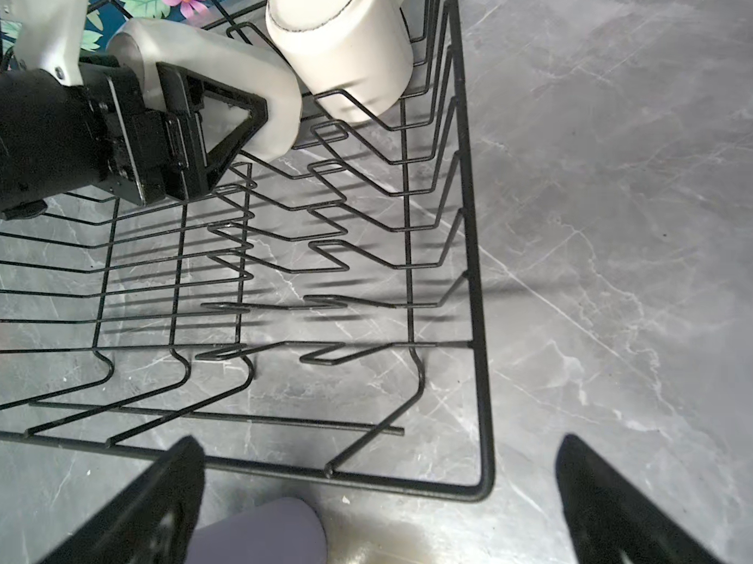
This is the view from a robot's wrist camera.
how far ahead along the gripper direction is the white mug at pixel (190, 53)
169 mm

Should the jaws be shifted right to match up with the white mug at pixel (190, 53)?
no

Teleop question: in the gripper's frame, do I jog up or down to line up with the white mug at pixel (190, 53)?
up

